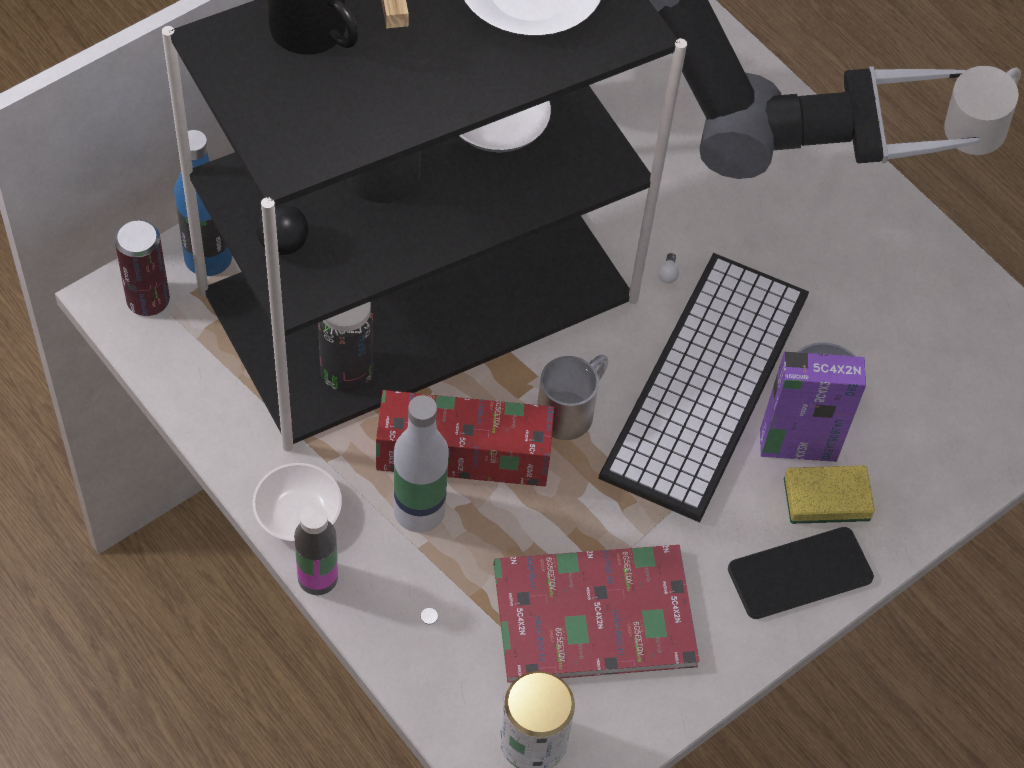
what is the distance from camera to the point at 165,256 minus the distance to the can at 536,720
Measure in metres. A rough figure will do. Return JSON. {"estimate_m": 0.4}
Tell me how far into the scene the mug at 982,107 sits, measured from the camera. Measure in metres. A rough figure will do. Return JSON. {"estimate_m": 2.4}
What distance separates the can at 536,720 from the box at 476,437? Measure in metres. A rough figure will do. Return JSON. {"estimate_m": 0.4}
